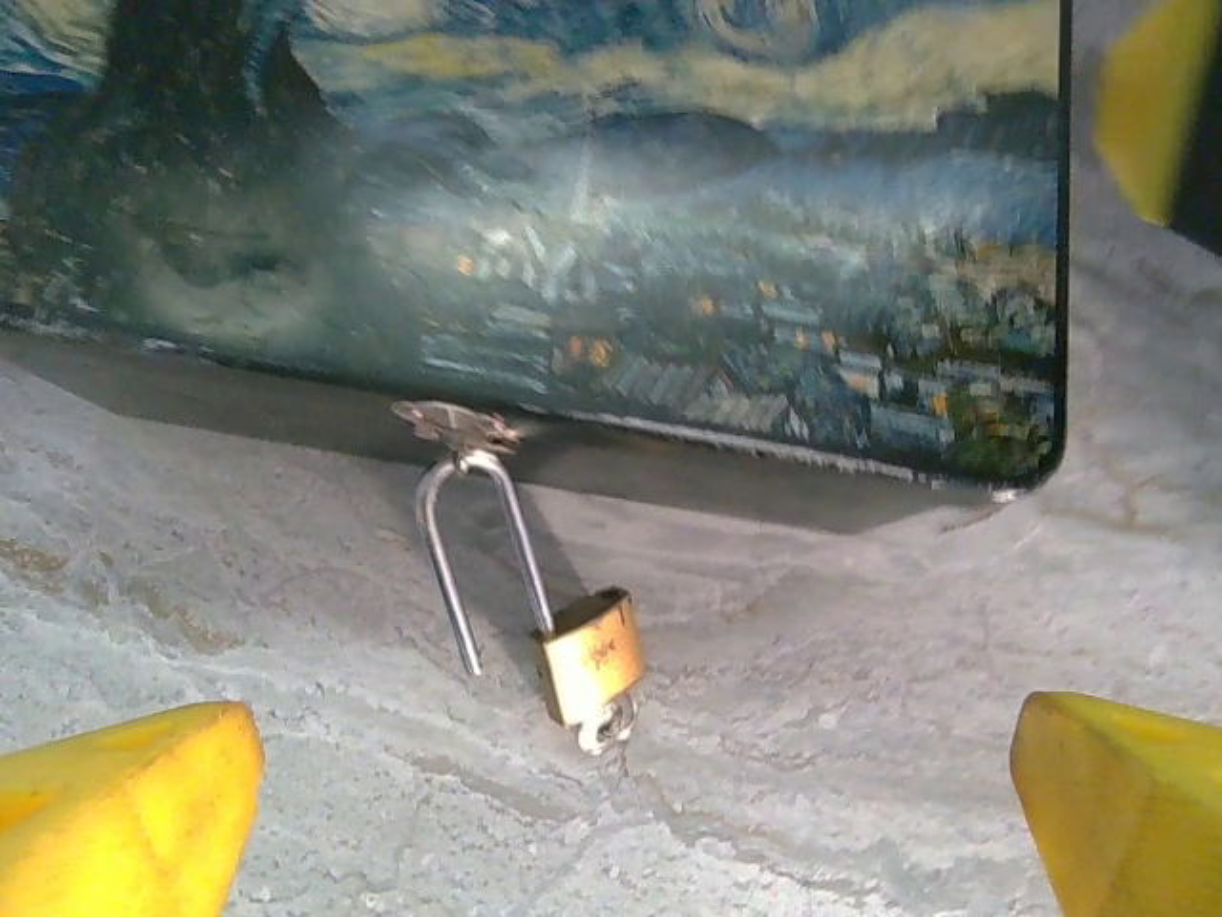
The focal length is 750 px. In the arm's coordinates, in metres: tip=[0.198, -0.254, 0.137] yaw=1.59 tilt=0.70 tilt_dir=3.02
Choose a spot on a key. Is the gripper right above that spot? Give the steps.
Key: at (610, 725)
Going straight down, the gripper lands at: (585, 694)
Offset right in the image ≈ 0.008 m
Offset up in the image ≈ -0.009 m
Image right, in the arm's axes = (cos(yaw), sin(yaw)) = (cos(1.59), sin(1.59)) = (-0.019, 1.000)
Image up, in the arm's axes = (-sin(yaw), cos(yaw)) = (-1.000, -0.019)
Move = offset right × image right + offset up × image up = 0.008 × (-0.019, 1.000) + (-0.009) × (-1.000, -0.019) = (0.009, 0.008) m
New position = tip + move = (0.198, -0.254) + (0.009, 0.008) = (0.207, -0.246) m
Distance to move = √(0.009² + 0.008²) = 0.012 m
Lined up (within 0.02 m)? 0.012 < 0.02, so yes
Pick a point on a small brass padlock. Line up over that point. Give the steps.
Small brass padlock: at (590, 656)
Going straight down, the gripper lands at: (585, 694)
Offset right in the image ≈ 0.001 m
Offset up in the image ≈ 0.010 m
Image right, in the arm's axes = (cos(yaw), sin(yaw)) = (cos(1.59), sin(1.59)) = (-0.019, 1.000)
Image up, in the arm's axes = (-sin(yaw), cos(yaw)) = (-1.000, -0.019)
Move = offset right × image right + offset up × image up = 0.001 × (-0.019, 1.000) + 0.010 × (-1.000, -0.019) = (-0.010, 0.001) m
New position = tip + move = (0.198, -0.254) + (-0.010, 0.001) = (0.188, -0.253) m
Distance to move = √((-0.010)² + 0.001²) = 0.010 m
Lined up before moving (within 0.02 m)? 0.010 < 0.02, so yes
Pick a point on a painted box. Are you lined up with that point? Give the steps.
Painted box: at (573, 211)
Going straight down, the gripper lands at: (585, 694)
Offset right in the image ≈ -0.007 m
Offset up in the image ≈ 0.096 m
Image right, in the arm's axes = (cos(yaw), sin(yaw)) = (cos(1.59), sin(1.59)) = (-0.019, 1.000)
Image up, in the arm's axes = (-sin(yaw), cos(yaw)) = (-1.000, -0.019)
Move = offset right × image right + offset up × image up = -0.007 × (-0.019, 1.000) + 0.096 × (-1.000, -0.019) = (-0.096, -0.009) m
New position = tip + move = (0.198, -0.254) + (-0.096, -0.009) = (0.102, -0.263) m
Distance to move = √((-0.096)² + (-0.009)²) = 0.096 m
Lined up (within 0.02 m)? 0.096 ≥ 0.02, so no
